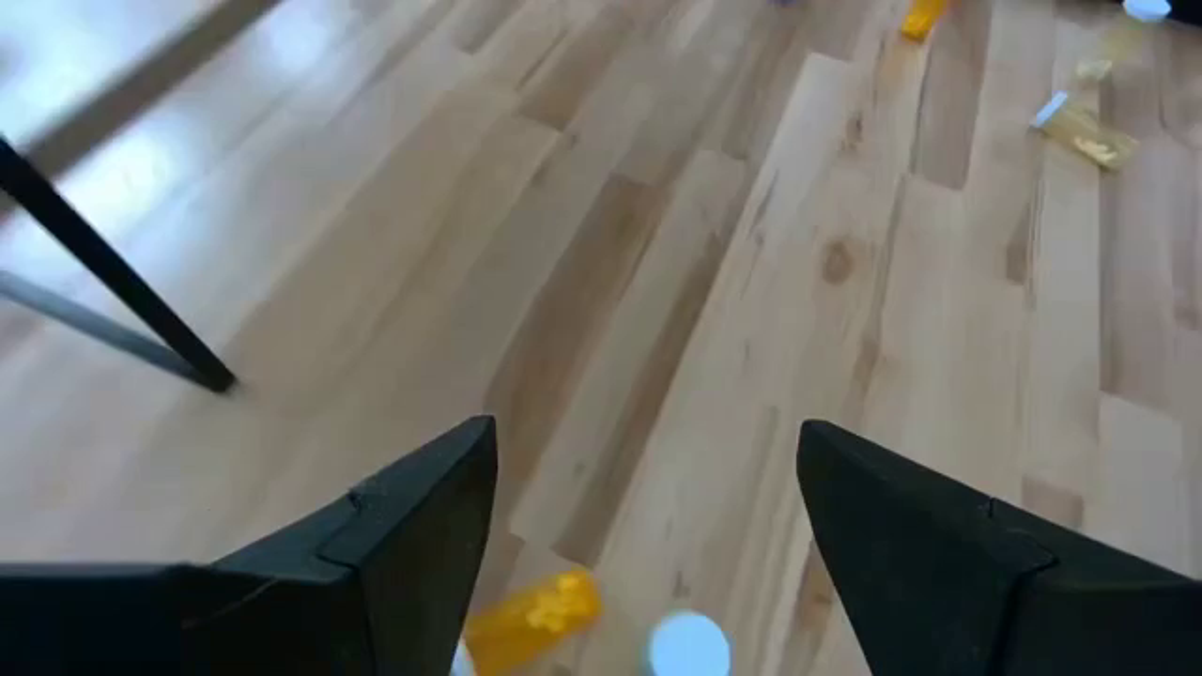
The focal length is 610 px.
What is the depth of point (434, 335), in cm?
33.0
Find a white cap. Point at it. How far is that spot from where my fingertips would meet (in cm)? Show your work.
Where the fingertips would meet: at (661, 449), depth ~ 11.0 cm
White cap: at (686, 648), depth ~ 20.5 cm
Ahead = object depth - fingertip depth = 20.5 - 11.0 = 9.5 cm
Right of the fingertips ~ 1.8 cm
Down from the fingertips ~ 8.5 cm
Distance = sqrt(ahead**2 + right**2 + down**2) = sqrt(9.5**2 + 1.8**2 + 8.5**2) = 12.9 cm
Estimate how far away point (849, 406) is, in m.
0.324
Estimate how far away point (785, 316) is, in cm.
35.0
